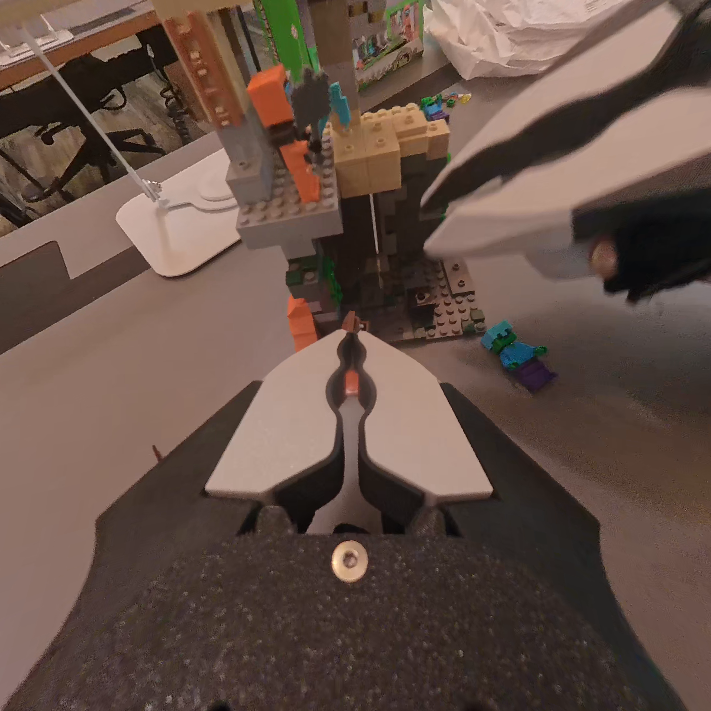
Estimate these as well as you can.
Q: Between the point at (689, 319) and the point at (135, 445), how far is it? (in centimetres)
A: 36.2 centimetres
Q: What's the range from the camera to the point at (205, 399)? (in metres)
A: 0.207 metres
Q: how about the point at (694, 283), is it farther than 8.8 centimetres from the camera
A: yep
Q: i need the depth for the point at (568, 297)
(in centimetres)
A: 20.4 centimetres
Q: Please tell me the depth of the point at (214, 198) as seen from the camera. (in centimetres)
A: 30.6 centimetres
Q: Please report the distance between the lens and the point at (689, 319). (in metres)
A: 0.184 metres
